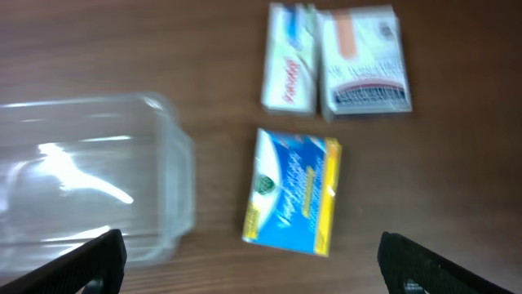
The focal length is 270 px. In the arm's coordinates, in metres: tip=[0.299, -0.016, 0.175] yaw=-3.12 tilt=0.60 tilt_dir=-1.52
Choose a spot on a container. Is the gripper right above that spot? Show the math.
Container: at (96, 158)
Where the gripper would land: (262, 210)
Offset right in the image ≈ -0.191 m
Offset up in the image ≈ 0.054 m
Image right, in the arm's axes = (cos(yaw), sin(yaw)) = (cos(-3.12), sin(-3.12)) = (-1.000, -0.022)
Image up, in the arm's axes = (-sin(yaw), cos(yaw)) = (0.022, -1.000)
Move = offset right * image right + offset up * image up = -0.191 * (-1.000, -0.022) + 0.054 * (0.022, -1.000) = (0.192, -0.050) m
Target = tip + move = (0.299, -0.016) + (0.192, -0.050) = (0.491, -0.066) m
Distance to move = sqrt(0.192^2 + (-0.050)^2) = 0.198 m
Lined up (within 0.02 m)? 0.198 >= 0.02, so no
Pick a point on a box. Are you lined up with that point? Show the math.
Box: at (289, 220)
Where the gripper would land: (262, 210)
Offset right in the image ≈ 0.026 m
Offset up in the image ≈ -0.008 m
Image right, in the arm's axes = (cos(yaw), sin(yaw)) = (cos(-3.12), sin(-3.12)) = (-1.000, -0.022)
Image up, in the arm's axes = (-sin(yaw), cos(yaw)) = (0.022, -1.000)
Move = offset right * image right + offset up * image up = 0.026 * (-1.000, -0.022) + (-0.008) * (0.022, -1.000) = (-0.026, 0.007) m
Target = tip + move = (0.299, -0.016) + (-0.026, 0.007) = (0.273, -0.009) m
Distance to move = sqrt((-0.026)^2 + 0.007^2) = 0.027 m
Lined up (within 0.02 m)? 0.027 >= 0.02, so no
